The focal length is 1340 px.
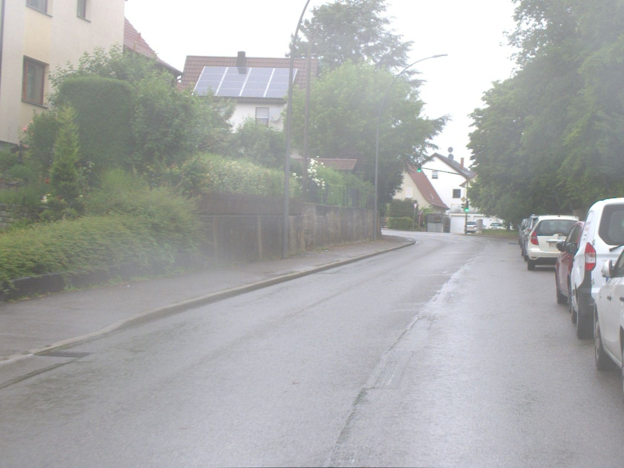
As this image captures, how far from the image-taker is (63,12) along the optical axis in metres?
41.6

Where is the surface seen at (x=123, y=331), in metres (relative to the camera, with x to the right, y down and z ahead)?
(-2.42, 1.24, 17.17)

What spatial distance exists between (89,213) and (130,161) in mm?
5754

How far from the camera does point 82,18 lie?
42736 millimetres

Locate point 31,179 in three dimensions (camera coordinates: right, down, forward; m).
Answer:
(-6.57, -1.27, 31.34)

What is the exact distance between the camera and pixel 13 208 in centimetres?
2788

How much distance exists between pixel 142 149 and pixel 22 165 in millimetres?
3021

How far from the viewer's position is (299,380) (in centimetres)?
1260

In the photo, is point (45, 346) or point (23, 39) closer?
point (45, 346)

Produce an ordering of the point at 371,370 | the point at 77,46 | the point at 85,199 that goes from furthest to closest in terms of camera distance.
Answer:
1. the point at 77,46
2. the point at 85,199
3. the point at 371,370

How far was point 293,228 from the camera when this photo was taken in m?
42.6

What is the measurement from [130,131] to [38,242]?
10.8m

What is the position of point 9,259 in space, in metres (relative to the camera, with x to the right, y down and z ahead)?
(-4.33, 0.37, 19.17)

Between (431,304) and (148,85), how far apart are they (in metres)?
16.2

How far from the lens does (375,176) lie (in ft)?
238

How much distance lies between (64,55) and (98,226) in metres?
18.1

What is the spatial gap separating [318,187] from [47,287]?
30666 millimetres

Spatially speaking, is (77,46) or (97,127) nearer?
(97,127)

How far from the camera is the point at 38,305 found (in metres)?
19.3

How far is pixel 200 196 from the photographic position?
30.9 m

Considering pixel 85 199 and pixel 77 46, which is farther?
pixel 77 46

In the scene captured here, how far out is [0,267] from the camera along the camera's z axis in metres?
18.9

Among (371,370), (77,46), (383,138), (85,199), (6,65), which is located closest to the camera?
(371,370)
